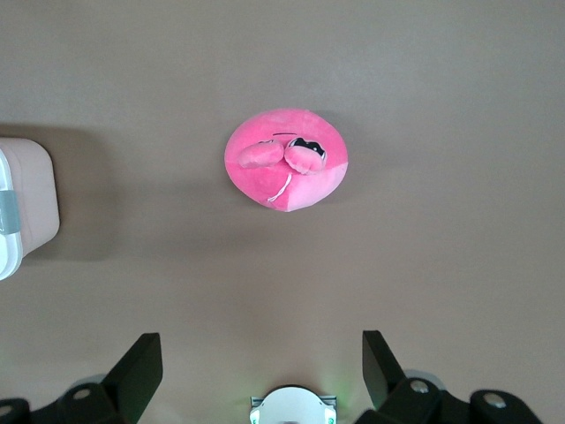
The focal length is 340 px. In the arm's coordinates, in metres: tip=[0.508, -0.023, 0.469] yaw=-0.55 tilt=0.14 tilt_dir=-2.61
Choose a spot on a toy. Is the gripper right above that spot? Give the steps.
Toy: at (285, 158)
Going straight down, the gripper lands at: (290, 197)
Error right in the picture ≈ -0.004 m
Error up in the picture ≈ 0.060 m
Picture right, in the arm's axes = (cos(yaw), sin(yaw)) = (cos(-0.55), sin(-0.55)) = (0.853, -0.523)
Picture up, in the arm's axes = (-sin(yaw), cos(yaw)) = (0.523, 0.853)
Move = error right × picture right + error up × picture up = -0.004 × (0.853, -0.523) + 0.060 × (0.523, 0.853) = (0.028, 0.053) m
Target = tip + move = (0.508, -0.023) + (0.028, 0.053) = (0.536, 0.030) m
Distance to move = √(0.028² + 0.053²) = 0.060 m
Lined up (within 0.02 m)? 0.060 ≥ 0.02, so no
